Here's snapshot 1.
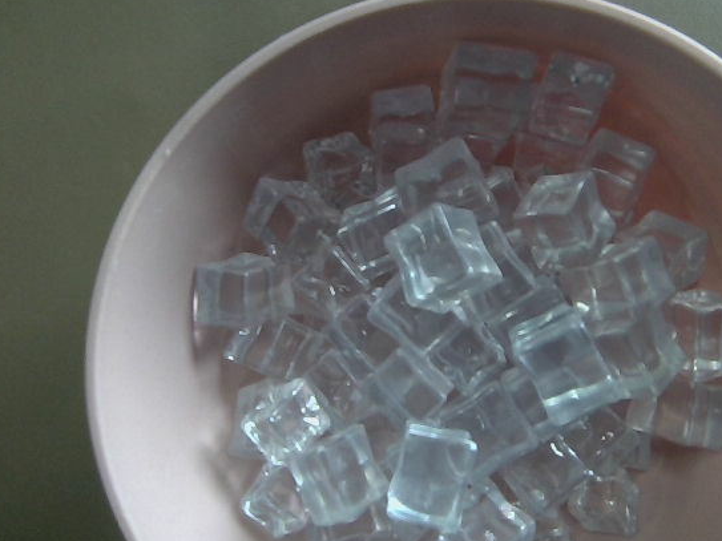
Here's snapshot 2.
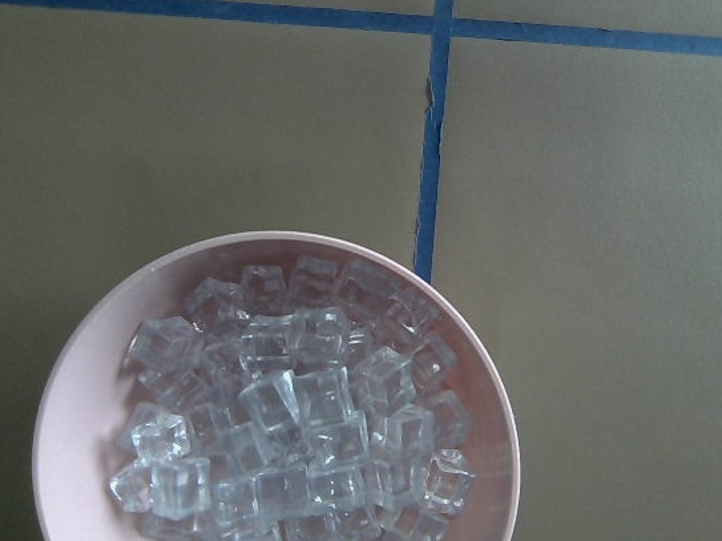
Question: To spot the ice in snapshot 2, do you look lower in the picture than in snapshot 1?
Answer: Yes

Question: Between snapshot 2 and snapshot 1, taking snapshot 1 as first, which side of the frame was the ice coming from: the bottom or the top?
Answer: The top

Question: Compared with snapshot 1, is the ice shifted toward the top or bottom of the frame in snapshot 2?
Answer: Bottom

